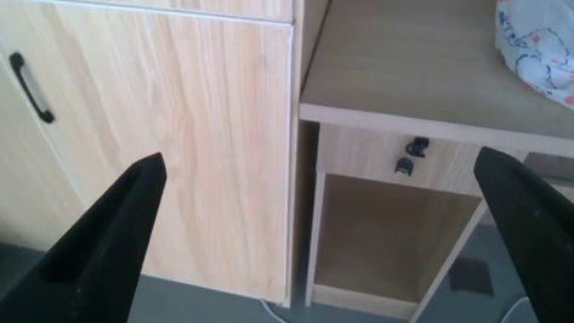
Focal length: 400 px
(1) Is it the spot at [545, 4] or the spot at [562, 213] that's closer to the camera? Format: JSON
Solution: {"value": "spot at [562, 213]"}
(2) What's the length of the vector from the spot at [563, 62] to the spot at [22, 111], in m? Format: JSON
Solution: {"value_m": 0.831}
(3) Give me the depth of the spot at [22, 111]. Measure in m. Format: JSON
Solution: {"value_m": 0.678}
